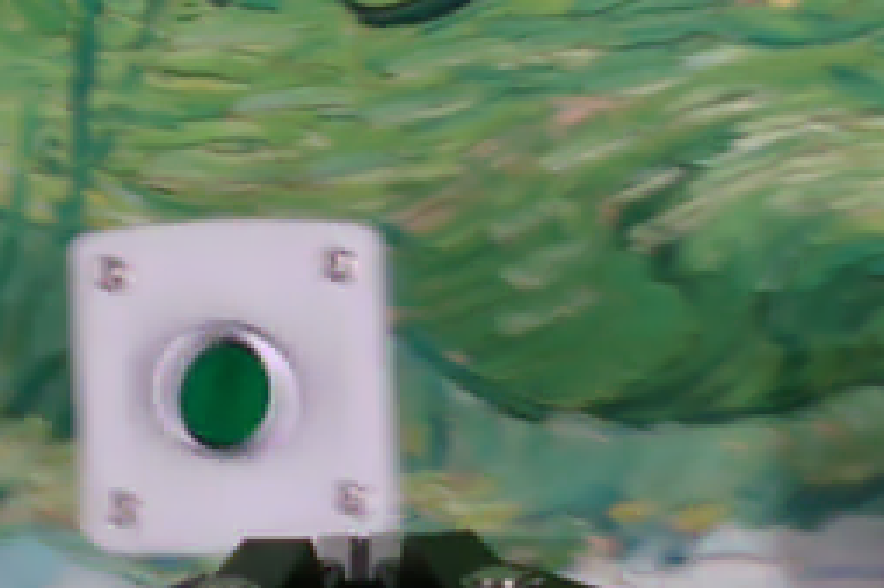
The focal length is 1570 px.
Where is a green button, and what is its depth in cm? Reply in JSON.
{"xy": [224, 384], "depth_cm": 34.8}
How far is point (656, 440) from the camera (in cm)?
42.9
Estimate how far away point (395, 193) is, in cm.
43.3
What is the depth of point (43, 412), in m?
0.433
